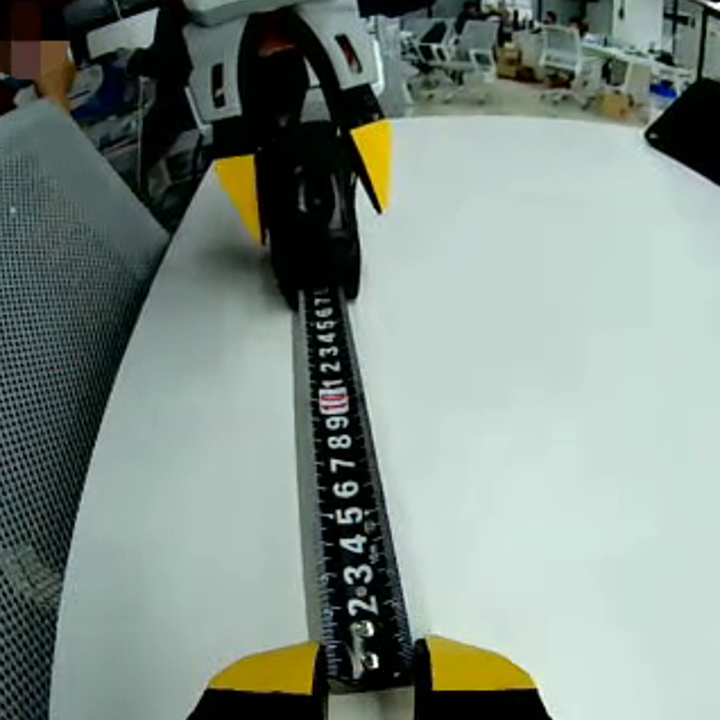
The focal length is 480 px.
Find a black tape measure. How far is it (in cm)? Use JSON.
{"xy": [363, 628], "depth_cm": 12.0}
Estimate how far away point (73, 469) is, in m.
0.211
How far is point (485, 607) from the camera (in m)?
0.132
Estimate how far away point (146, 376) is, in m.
0.213
